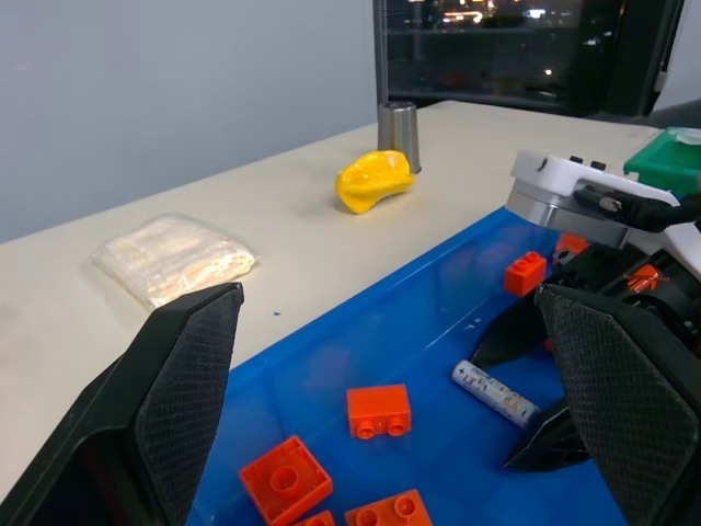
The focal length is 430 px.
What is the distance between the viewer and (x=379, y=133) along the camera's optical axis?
0.522 meters

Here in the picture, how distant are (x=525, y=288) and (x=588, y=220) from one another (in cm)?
13.7

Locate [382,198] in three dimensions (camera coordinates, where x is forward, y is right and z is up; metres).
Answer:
(0.479, 0.038, 0.075)

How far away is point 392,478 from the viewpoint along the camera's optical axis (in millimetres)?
195

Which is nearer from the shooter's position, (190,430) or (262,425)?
(190,430)

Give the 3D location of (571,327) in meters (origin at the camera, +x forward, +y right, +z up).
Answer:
(0.087, 0.046, -0.013)

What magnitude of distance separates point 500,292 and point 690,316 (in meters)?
0.142

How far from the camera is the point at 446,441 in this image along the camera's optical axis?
0.210 meters

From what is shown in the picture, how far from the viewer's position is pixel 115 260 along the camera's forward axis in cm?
36.7

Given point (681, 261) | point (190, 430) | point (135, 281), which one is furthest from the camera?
point (135, 281)

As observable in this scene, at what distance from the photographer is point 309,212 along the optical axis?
465 mm

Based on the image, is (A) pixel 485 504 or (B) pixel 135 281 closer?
(A) pixel 485 504

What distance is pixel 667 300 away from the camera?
164 millimetres

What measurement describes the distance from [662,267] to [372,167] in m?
0.309

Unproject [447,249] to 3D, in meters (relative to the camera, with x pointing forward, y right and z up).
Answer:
(0.253, 0.058, 0.010)

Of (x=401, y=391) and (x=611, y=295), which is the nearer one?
(x=611, y=295)

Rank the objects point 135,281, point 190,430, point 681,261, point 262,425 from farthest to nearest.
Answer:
point 135,281 → point 262,425 → point 681,261 → point 190,430

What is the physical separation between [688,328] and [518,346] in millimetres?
92

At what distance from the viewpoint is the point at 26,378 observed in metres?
0.276

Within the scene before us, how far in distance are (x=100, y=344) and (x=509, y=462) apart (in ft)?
0.899

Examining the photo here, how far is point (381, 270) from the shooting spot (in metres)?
0.354

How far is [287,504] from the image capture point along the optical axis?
0.579ft

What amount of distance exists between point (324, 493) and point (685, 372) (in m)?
0.156
